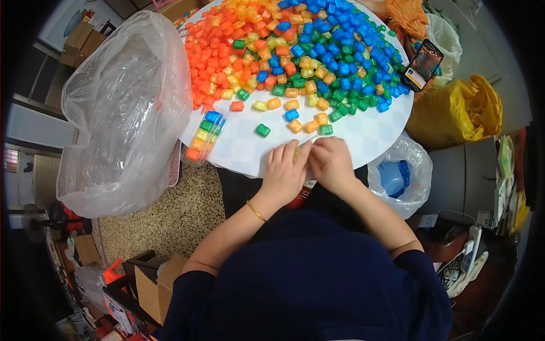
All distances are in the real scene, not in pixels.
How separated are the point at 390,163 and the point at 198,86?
87.2cm

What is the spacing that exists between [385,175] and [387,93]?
0.468m

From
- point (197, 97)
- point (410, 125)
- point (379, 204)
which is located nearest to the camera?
point (379, 204)

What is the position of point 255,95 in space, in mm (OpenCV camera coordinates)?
(-39, -169, 390)

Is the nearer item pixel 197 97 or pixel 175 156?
pixel 197 97

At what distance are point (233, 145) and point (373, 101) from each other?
0.352 m

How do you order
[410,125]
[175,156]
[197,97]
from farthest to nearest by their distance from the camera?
[410,125]
[175,156]
[197,97]

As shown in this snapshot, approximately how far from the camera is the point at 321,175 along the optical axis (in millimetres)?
314

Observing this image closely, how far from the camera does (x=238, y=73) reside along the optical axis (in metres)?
0.371

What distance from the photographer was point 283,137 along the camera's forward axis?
378 mm

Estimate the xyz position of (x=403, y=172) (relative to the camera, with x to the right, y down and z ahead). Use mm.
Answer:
(730, 34, 759)

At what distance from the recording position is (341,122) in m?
0.369

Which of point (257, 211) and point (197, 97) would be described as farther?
point (197, 97)

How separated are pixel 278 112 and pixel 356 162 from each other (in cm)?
21.0

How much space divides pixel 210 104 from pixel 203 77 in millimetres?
69

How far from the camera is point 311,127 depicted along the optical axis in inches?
14.21

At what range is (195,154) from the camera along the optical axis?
333mm

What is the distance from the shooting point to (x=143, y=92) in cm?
41.2

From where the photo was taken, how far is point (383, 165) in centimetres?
71.7

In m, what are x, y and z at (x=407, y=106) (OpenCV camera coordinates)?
(0.398, -0.174, 0.370)

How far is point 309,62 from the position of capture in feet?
1.058

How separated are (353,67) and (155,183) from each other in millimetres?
609
